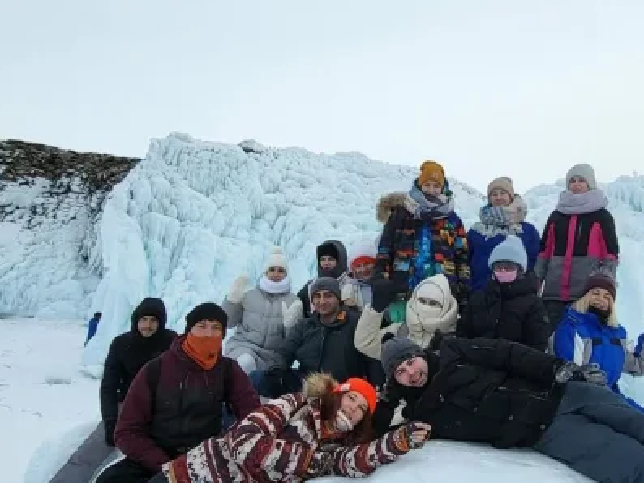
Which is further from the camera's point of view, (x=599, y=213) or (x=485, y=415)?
(x=599, y=213)

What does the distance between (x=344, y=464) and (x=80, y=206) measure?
2301 centimetres

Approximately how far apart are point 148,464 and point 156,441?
0.15 meters

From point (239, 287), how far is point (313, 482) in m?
2.83

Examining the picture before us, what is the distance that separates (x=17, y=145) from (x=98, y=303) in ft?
43.5

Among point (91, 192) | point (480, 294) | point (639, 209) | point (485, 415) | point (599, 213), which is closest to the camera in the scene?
point (485, 415)

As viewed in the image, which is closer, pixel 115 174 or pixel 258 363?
pixel 258 363

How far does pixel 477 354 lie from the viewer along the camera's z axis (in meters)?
3.49

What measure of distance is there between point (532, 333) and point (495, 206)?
55.5 inches

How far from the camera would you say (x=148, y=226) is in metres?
17.3

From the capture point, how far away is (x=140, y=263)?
16410 millimetres

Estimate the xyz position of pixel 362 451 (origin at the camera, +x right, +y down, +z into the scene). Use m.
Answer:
(0.20, 0.95, 3.23)

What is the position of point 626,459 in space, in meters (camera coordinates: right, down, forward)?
(1.37, 0.99, 3.00)

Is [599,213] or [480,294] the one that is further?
[599,213]

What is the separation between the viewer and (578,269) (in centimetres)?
518

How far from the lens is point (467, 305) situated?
4.35m

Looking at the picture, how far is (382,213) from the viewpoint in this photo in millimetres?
5602

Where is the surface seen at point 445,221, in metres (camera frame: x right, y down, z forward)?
(0.94, -0.15, 5.27)

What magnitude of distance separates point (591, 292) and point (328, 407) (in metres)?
1.93

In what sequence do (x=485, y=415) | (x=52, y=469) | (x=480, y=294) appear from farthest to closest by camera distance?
(x=52, y=469) > (x=480, y=294) > (x=485, y=415)

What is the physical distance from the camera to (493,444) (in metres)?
3.44

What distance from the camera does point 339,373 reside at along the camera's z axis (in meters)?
5.17

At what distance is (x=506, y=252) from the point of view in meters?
4.31
